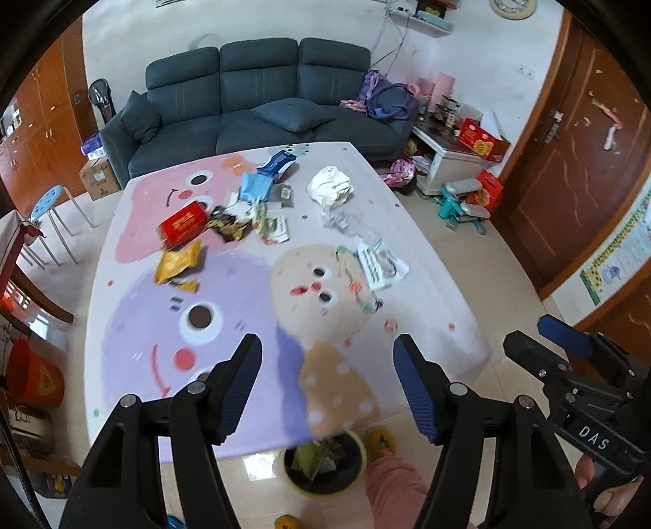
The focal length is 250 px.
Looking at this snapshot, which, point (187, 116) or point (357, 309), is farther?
point (187, 116)

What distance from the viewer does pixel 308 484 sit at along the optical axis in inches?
21.87

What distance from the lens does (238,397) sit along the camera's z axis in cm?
8.3

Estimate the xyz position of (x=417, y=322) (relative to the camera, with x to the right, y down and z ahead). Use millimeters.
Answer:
(140, 70, 355)

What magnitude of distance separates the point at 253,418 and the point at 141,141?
1.740m

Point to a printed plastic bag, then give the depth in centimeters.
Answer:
(378, 265), 40.8 centimeters

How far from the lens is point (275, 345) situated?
1.031ft

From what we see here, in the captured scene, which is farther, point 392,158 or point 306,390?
point 392,158

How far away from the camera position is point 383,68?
158.7cm

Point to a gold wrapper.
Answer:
[178, 265]

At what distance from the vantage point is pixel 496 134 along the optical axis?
3.977ft

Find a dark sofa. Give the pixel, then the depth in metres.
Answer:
[260,97], 1.425 metres

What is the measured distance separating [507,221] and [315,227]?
6.506ft

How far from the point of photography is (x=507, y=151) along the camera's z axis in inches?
50.49

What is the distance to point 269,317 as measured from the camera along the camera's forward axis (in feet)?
1.105

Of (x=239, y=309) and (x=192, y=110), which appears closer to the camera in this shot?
(x=239, y=309)

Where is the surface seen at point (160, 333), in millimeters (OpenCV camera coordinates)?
(-237, 83, 298)

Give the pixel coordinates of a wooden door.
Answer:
(570, 162)

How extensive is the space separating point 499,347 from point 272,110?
1795 mm

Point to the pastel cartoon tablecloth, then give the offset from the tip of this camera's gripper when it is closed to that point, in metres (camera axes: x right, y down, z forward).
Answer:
[243,285], offset (-0.120, -0.021, 0.230)

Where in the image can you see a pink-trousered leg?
(396,488)

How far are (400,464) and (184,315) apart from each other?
742 mm

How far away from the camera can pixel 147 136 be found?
3.684 ft
